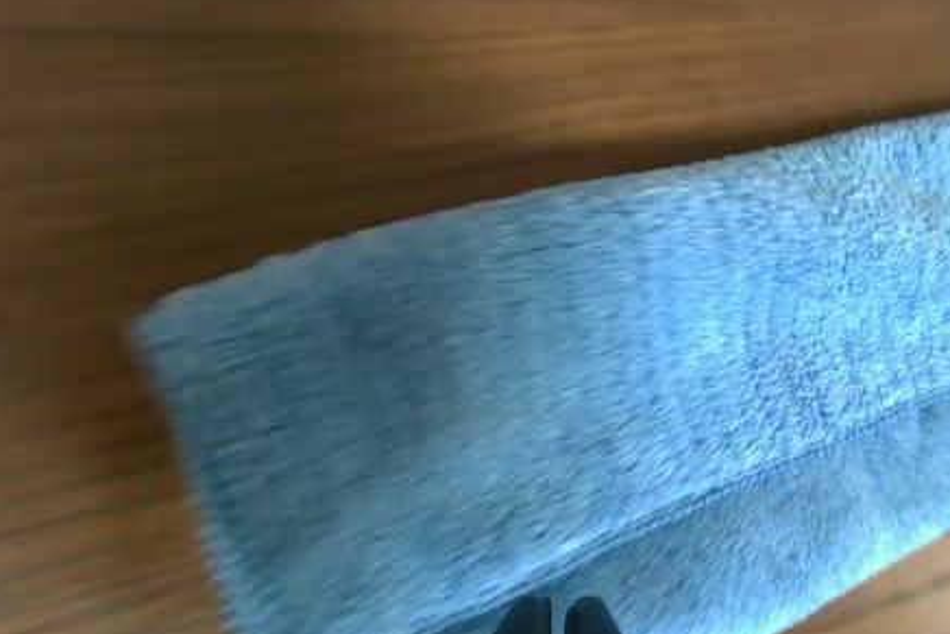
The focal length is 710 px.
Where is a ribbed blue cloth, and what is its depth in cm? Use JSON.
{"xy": [652, 391], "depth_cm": 15.3}
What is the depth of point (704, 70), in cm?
18.2
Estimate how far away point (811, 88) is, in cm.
19.8
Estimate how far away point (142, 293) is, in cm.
12.6
